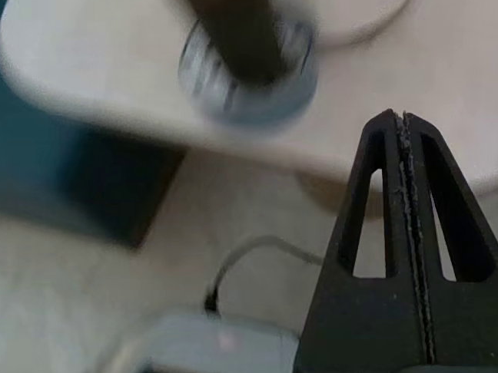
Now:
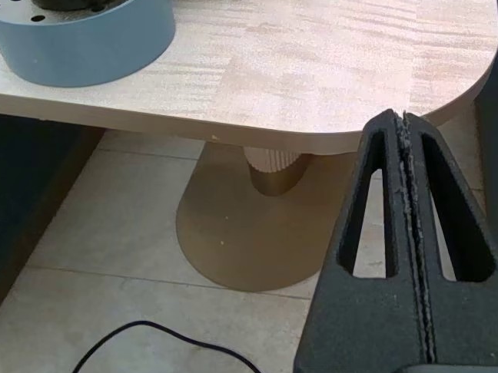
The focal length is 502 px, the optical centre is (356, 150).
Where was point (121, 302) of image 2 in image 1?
[249, 217]
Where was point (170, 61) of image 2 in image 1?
[315, 110]
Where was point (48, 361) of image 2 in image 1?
[196, 256]
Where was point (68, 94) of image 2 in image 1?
[246, 136]
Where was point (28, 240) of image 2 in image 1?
[178, 160]
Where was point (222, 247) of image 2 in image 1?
[330, 180]
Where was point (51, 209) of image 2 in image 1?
hidden
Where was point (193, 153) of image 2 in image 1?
hidden
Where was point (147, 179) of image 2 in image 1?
hidden
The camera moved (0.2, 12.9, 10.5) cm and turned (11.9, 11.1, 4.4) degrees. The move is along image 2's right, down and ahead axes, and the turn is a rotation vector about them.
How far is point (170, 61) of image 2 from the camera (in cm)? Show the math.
In image 1: (315, 110)
Lens distortion: small
With the camera's turn undone = (315, 110) rotated by (-11.9, -11.1, -4.4) degrees = (214, 223)
Parallax in y = 223 - 61 = 162 px
Pixels from centre = 223 - 150 = 73 px
Depth = (focal length * move down - pixels from centre * move ahead) / parallax = (502 * 12.9 - 73 * 10.5) / 162 = (6475.8 - 766.5) / 162 = 5709.3 / 162 = 35.2 cm
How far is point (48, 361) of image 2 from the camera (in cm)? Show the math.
In image 1: (196, 256)
Lens distortion: too large to triangulate
Depth ~ 89.2 cm
